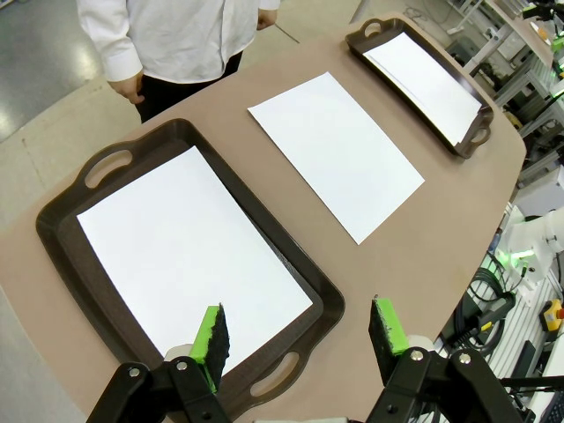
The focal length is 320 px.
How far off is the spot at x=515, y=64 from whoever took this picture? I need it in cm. ~280.3 cm
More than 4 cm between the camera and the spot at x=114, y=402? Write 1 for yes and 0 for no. 1
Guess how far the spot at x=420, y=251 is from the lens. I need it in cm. ~52.6 cm
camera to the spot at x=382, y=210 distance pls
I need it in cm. ~53.3 cm
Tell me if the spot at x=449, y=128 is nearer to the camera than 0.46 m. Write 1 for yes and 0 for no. 0
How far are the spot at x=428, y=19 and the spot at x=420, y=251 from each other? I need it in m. ~3.226 m
